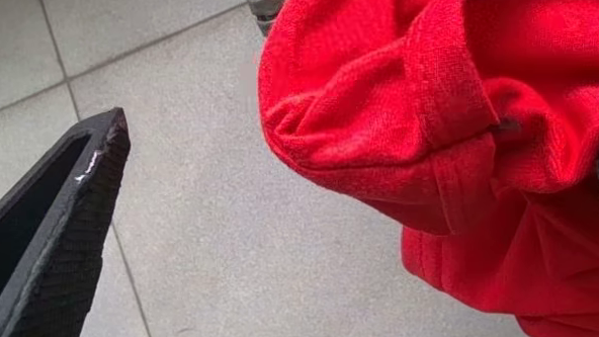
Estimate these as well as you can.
<question>closer one? point 567,106 / point 207,171
Answer in a sentence.</question>
<answer>Point 567,106 is nearer the lens.</answer>
<question>please estimate depth for point 232,175
A rough figure will do. Answer in a sentence.</question>
<answer>That's 27 in.</answer>
<question>How much farther off is point 270,214 than point 532,5? A rough figure will do. Tell me briefly.</question>
<answer>By about 22 in.</answer>
<question>How far apart are point 345,330 and point 207,171 in real space, point to point? A rough figure will do. Tell me briefly.</question>
<answer>9 in</answer>
<question>How far is point 532,128 from where the picture was taken? A rough figure will do. Tell me briefly.</question>
<answer>About 5 in from the camera.</answer>
<question>If you stretched a string from point 532,128 straight to point 232,175, how long would it be? A rough figure will do. Tell me briefly.</question>
<answer>Just about 23 in.</answer>
<question>Along the viewing direction, how far away is point 345,330? A rough figure will do. Tell me briefly.</question>
<answer>Roughly 27 in.</answer>
<question>Kindly provide the distance between point 532,5 and point 270,214. A rough figure will do. Tell me briefly.</question>
<answer>About 22 in apart.</answer>
